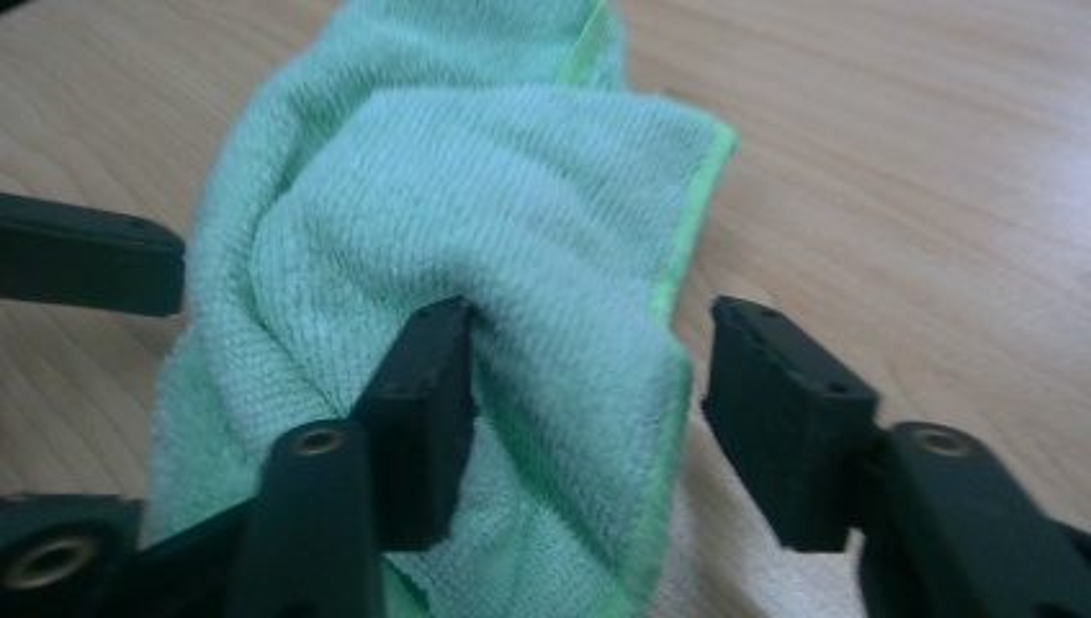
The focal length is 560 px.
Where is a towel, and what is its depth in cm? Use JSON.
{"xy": [449, 163], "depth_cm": 10.0}
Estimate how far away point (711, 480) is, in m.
0.118
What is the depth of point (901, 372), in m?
0.126
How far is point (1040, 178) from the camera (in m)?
0.151
